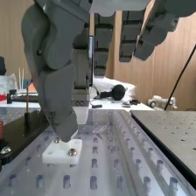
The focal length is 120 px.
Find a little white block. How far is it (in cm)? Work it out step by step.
Position in the image: (52, 154)
Endpoints: (45, 150), (80, 152)
Size in pixels = √((80 − 45)² + (152 − 150)²) = 35 px
Real size ≈ 4.0 cm
Distance from the camera = focal length × real size / size in pixels = 120 × 4.0 / 35 = 13.7 cm
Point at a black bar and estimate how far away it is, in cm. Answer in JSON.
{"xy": [32, 136], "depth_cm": 17.4}
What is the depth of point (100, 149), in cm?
15.8
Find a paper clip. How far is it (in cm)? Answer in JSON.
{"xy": [113, 149], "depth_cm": 16.1}
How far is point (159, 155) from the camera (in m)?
0.147
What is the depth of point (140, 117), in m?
0.303
